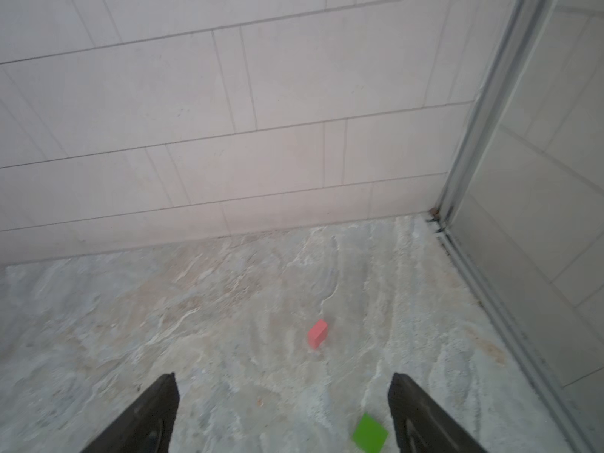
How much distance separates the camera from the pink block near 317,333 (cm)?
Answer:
Its depth is about 35.1 centimeters.
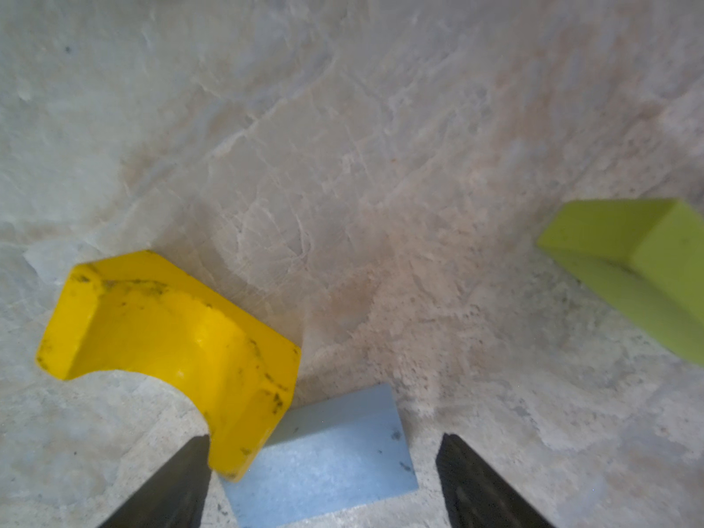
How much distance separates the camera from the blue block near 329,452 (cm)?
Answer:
Its depth is about 8.8 centimeters.
